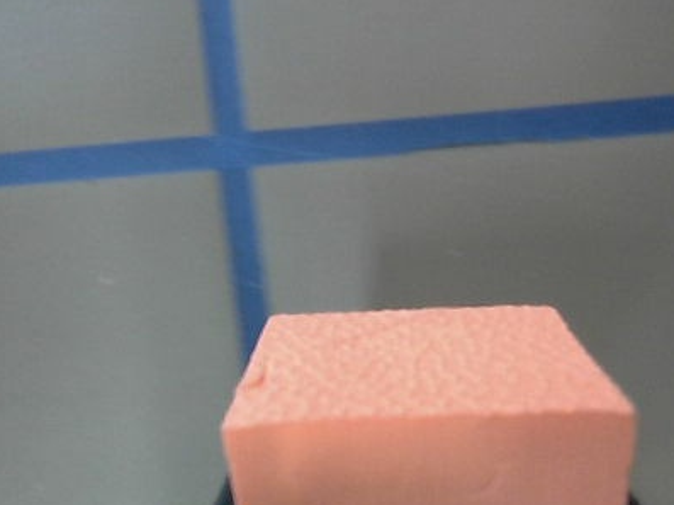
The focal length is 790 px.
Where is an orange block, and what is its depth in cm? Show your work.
Position in the image: (430, 461)
Edges: (235, 499), (625, 499)
Size in pixels = 625 - 235 = 390 px
True size ≈ 5.6 cm
Distance = focal length × true size / size in pixels = 790 × 5.6 / 390 = 11.3 cm
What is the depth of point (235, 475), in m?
0.114
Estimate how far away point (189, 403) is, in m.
0.233
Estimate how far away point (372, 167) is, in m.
0.222
